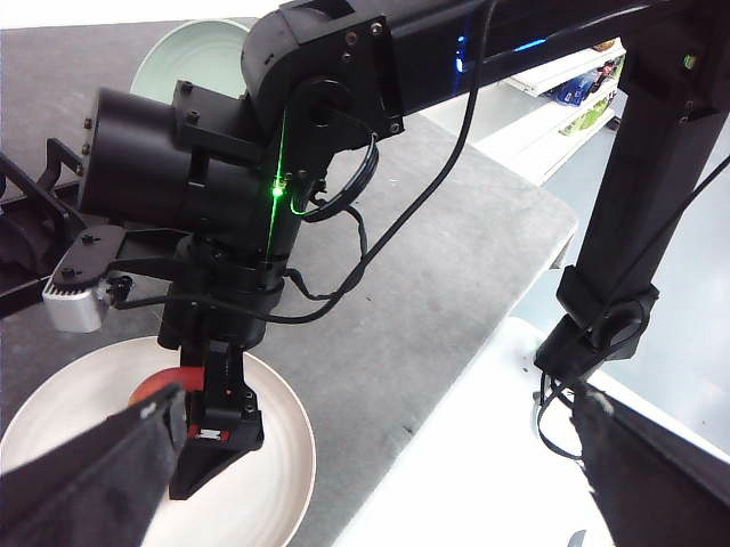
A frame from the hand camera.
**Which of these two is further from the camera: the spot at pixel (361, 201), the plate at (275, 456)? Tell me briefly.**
The spot at pixel (361, 201).

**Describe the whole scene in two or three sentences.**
Black robot arms with loose cables extend over a grey table holding a pale pinkish-beige plate and a light green plate. One arm's gripper is at a red object on the beige plate. White shelves with colourful packages stand in the background, and dark blurry gripper fingers show at the bottom edge.

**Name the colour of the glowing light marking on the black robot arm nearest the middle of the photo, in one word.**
Green

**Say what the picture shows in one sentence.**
A black robot arm reaches down to a red object on a pale plate, which sits on a grey tabletop.

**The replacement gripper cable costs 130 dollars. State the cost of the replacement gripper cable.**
The replacement gripper cable costs 130 dollars.

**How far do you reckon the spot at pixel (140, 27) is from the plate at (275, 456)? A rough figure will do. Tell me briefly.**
It comes to 813 mm.

